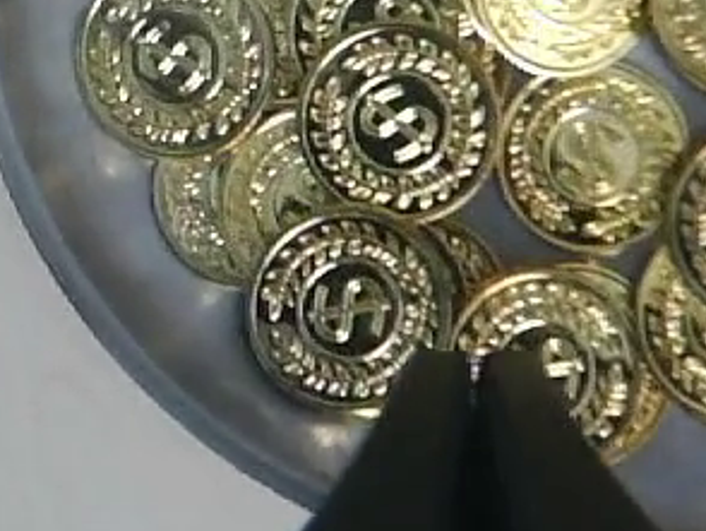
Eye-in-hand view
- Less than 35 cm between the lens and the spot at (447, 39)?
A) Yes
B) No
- A
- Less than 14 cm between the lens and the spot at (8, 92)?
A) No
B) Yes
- A
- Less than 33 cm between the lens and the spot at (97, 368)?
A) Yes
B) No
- A
